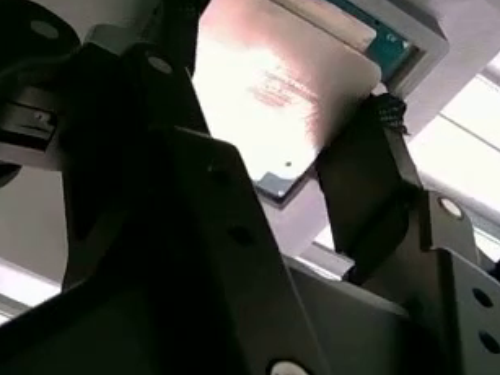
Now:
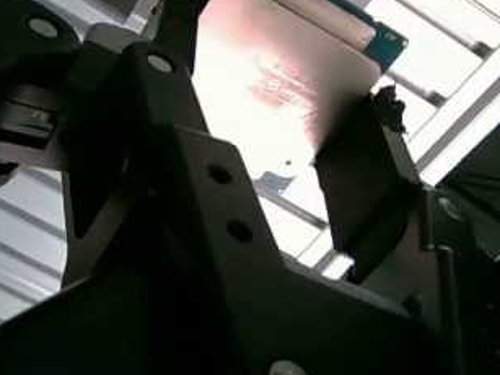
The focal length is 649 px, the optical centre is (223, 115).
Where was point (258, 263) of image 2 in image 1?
on the gripper
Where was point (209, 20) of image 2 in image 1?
moved
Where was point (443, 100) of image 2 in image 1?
hidden
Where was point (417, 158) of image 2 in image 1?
out of view
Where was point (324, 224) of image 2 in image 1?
out of view
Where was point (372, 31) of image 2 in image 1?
moved
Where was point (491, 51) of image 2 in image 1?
out of view
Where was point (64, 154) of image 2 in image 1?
on the gripper
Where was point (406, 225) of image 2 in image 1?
on the gripper
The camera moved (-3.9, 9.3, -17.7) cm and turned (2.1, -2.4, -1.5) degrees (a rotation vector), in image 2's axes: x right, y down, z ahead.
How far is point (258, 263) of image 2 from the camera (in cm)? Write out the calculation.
Match in image 1: it moves with the camera, so can't triangulate
Estimated depth: about 7.5 cm
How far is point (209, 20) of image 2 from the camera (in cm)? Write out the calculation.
Match in image 1: it moved, so can't triangulate
Estimated depth: about 13.7 cm
